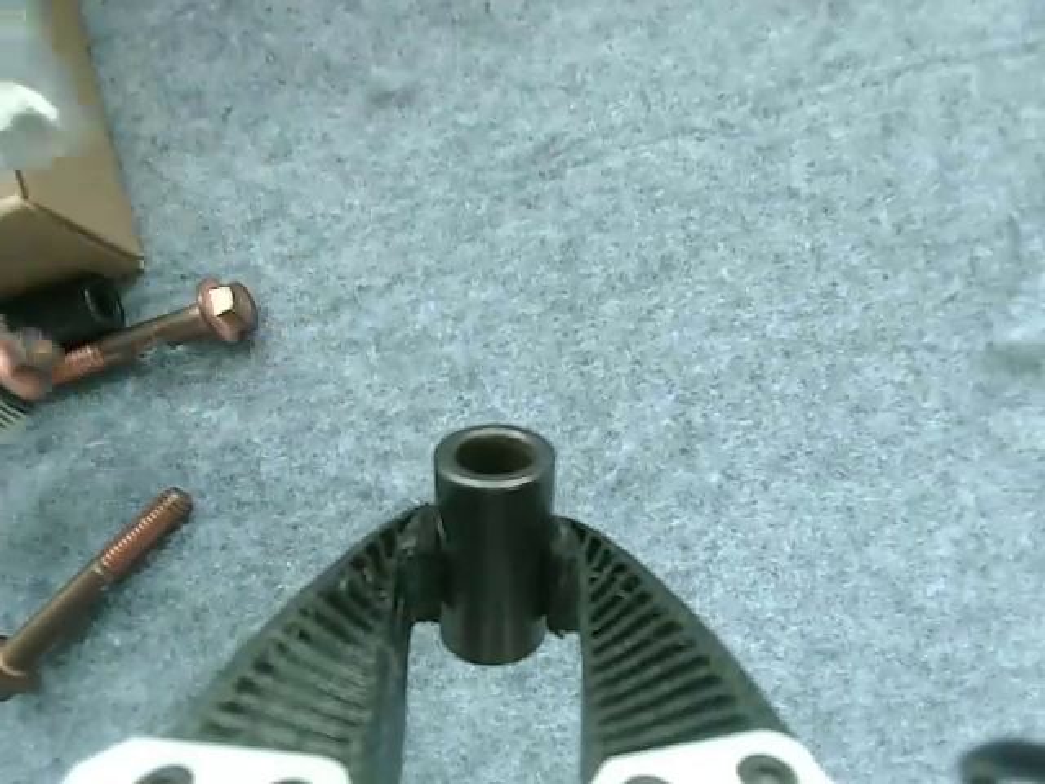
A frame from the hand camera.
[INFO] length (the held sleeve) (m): 0.038
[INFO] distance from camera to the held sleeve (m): 0.109
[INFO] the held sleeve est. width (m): 0.018
